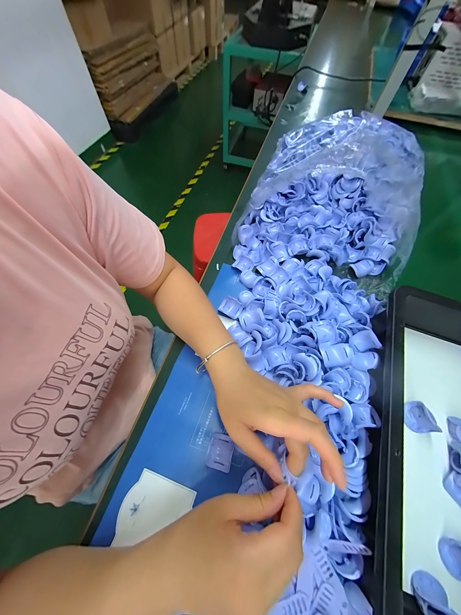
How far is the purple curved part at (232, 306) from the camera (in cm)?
35.8
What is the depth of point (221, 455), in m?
0.262
